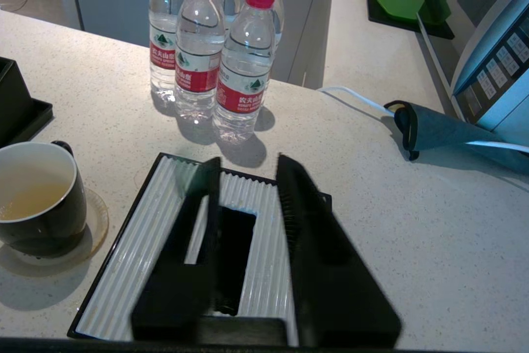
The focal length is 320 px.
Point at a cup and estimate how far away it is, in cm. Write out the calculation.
Position in the image: (24, 199)
Edges: (7, 146), (44, 257)
Apparent size = √((44 - 7)² + (257 - 146)²) = 117 px
Real size ≈ 11.1 cm
Depth = focal length · real size / apparent size = 320 · 11.1 / 117 = 30.4 cm
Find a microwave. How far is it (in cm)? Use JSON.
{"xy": [484, 60], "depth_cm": 49.5}
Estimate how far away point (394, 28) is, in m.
0.781
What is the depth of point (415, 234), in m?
0.401
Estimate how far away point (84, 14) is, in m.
1.690
